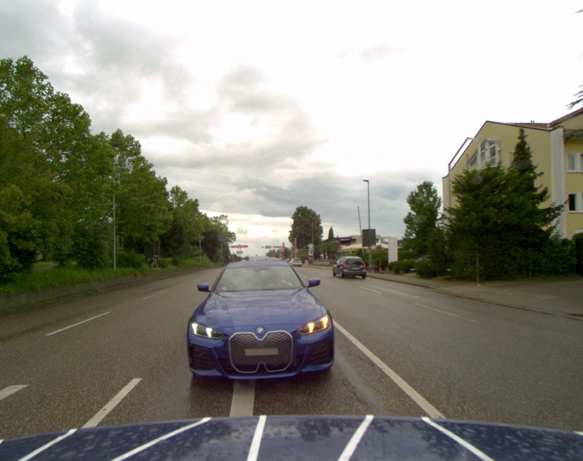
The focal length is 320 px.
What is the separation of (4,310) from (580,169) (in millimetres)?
37342

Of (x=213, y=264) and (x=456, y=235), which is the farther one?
(x=213, y=264)

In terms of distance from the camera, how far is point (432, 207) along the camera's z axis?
145ft

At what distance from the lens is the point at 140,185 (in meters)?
22.8

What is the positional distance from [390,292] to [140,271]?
58.2 feet

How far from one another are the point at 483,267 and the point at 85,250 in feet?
67.5

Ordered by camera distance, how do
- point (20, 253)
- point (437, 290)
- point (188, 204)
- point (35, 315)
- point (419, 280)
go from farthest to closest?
1. point (188, 204)
2. point (419, 280)
3. point (437, 290)
4. point (20, 253)
5. point (35, 315)

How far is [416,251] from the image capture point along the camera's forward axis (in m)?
44.9

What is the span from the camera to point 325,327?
3906mm

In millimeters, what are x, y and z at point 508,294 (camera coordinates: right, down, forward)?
(8651, 2630, 13481)

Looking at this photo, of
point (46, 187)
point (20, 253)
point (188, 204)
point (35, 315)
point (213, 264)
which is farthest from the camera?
point (213, 264)

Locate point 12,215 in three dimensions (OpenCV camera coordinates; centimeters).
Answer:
(-993, -52, 1039)

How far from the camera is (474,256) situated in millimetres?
16218

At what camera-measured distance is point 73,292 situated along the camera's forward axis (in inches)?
535

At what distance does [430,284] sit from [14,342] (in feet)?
57.4

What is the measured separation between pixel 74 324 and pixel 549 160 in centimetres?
3377

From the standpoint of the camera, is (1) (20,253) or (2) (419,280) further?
(2) (419,280)

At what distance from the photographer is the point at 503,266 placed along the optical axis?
16.0m

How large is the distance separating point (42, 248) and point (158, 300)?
4.76 m

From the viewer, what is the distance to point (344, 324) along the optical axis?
743cm

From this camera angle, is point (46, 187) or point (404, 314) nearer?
point (404, 314)

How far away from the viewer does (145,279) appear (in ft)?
75.5

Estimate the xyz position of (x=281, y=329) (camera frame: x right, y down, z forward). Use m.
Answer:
(-0.14, 1.13, 3.51)
